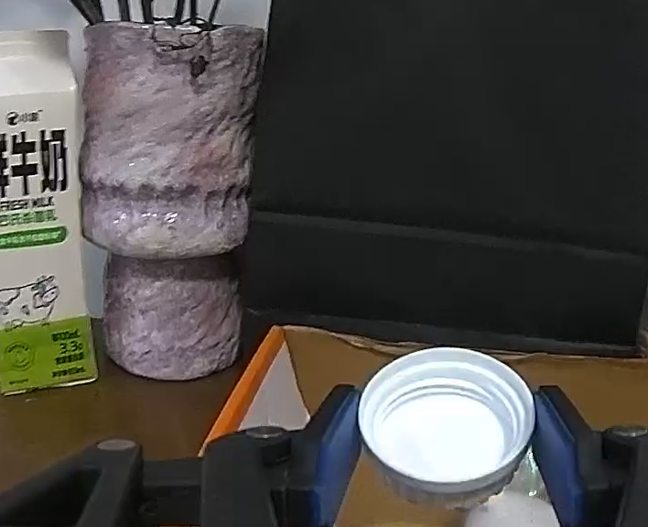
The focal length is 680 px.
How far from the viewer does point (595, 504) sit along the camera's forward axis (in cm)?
9.5

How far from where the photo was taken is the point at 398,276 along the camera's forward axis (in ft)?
1.397

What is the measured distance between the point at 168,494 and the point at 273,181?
1.099 feet

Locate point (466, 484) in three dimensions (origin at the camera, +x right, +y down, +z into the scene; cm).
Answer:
(2.7, 4.4, 12.7)

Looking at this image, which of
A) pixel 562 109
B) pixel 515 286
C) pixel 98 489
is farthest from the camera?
pixel 515 286

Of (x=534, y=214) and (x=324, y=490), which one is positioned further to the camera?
(x=534, y=214)

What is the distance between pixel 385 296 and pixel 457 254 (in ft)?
0.173

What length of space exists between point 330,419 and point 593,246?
12.49 inches

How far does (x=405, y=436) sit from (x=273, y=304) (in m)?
0.313

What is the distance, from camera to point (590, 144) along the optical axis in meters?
0.379

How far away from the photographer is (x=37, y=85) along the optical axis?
0.395 meters

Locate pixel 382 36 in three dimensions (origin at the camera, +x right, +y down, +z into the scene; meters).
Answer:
(0.032, -0.135, 0.391)

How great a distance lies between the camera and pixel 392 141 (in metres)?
0.406

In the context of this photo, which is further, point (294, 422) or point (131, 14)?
point (131, 14)

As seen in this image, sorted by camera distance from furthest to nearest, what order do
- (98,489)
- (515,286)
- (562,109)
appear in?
(515,286), (562,109), (98,489)

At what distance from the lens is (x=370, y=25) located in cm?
39.1

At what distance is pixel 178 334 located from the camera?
1.529 feet

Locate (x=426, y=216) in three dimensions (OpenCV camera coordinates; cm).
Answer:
(6.2, -2.9, 41.4)

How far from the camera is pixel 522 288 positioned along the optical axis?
0.412m

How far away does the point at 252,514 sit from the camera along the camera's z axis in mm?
82

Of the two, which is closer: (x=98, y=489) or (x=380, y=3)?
(x=98, y=489)

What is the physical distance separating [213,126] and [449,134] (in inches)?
5.81

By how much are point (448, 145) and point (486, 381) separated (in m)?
0.277
